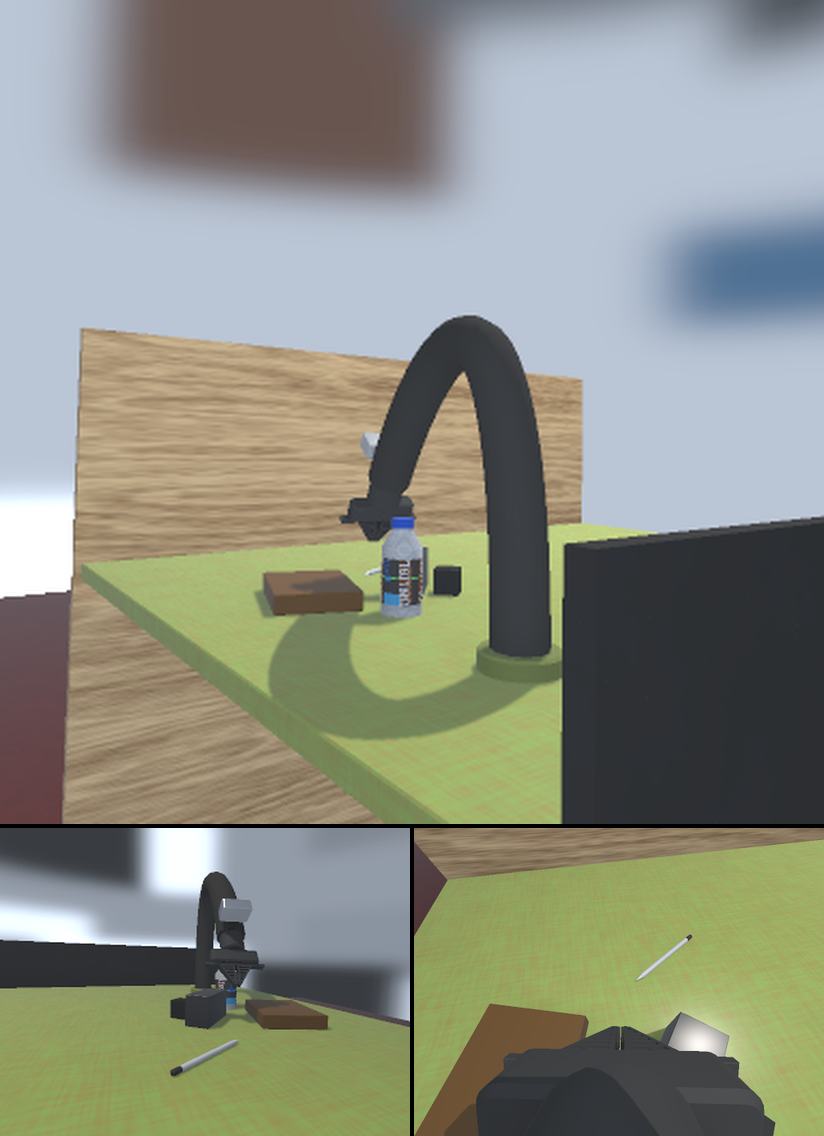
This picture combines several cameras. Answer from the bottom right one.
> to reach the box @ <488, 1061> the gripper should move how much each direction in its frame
left: 13.4 cm, down: 4.3 cm and forward: 2.6 cm
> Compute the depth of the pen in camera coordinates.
25.5 cm
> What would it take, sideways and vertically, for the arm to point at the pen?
right: 6.6 cm and up: 6.6 cm
